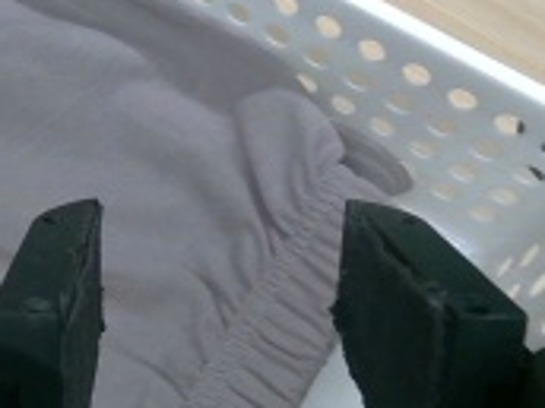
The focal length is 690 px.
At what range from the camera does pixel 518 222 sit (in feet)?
0.80

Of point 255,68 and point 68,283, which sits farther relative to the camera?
point 255,68

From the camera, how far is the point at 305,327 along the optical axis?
214 millimetres

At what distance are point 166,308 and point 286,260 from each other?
4.2 cm

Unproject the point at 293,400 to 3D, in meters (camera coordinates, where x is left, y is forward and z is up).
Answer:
(-0.005, 0.207, -0.058)

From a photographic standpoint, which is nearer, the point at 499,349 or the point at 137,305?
the point at 499,349

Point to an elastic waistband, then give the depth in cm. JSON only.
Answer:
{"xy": [280, 305], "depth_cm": 21.8}

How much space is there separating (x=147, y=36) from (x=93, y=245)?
0.17 m

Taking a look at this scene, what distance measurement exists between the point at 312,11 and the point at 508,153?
0.07 m

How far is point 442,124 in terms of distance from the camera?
0.748ft

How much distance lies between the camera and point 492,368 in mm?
75

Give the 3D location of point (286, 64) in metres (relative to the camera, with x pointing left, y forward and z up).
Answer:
(-0.004, 0.236, 0.047)

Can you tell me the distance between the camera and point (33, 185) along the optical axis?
0.23 m

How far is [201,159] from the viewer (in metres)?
0.24

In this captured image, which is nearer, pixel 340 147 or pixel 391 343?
pixel 391 343

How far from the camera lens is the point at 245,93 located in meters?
0.24

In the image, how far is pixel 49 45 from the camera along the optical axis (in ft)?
0.81

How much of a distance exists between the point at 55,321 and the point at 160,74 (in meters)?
0.19
